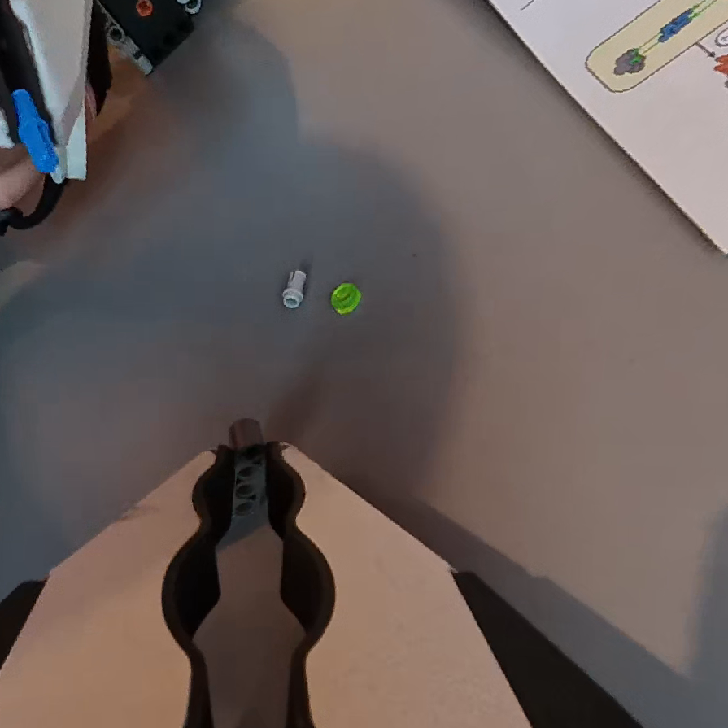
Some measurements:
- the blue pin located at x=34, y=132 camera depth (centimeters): 12.7
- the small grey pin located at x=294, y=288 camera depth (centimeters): 19.7
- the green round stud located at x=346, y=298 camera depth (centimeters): 18.9
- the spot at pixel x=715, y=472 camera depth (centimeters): 12.6
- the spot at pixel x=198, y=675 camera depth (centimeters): 7.2
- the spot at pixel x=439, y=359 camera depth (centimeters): 16.6
